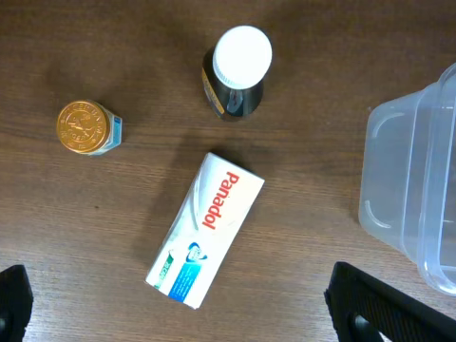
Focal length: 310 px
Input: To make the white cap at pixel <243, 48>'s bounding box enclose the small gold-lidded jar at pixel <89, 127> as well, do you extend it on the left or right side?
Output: left
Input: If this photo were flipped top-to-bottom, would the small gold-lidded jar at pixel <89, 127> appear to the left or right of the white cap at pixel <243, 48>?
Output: left
